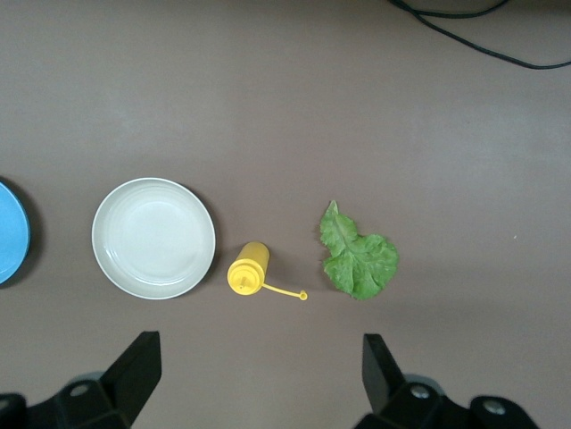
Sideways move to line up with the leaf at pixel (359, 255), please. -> right: 5.2 inches
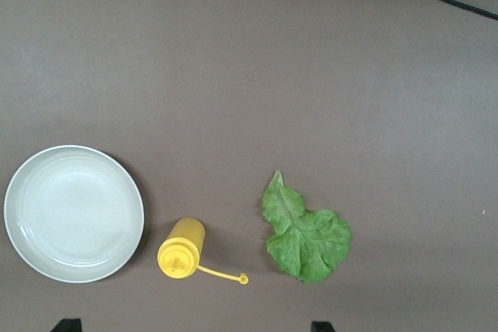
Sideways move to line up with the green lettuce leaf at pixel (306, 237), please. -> right: 5.1 inches
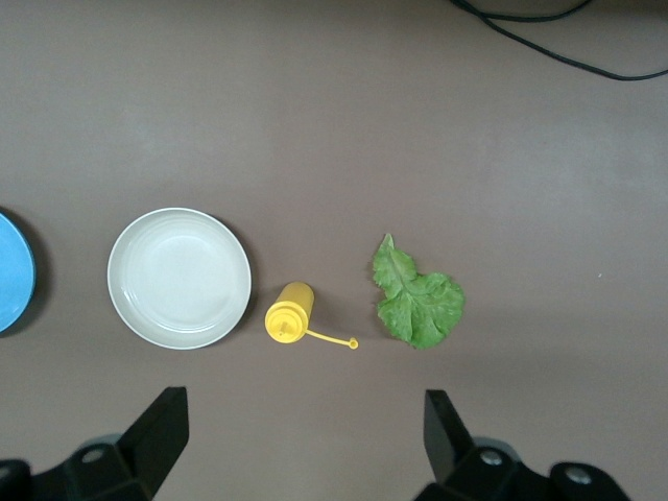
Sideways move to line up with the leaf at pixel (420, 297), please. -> right: 5.2 inches
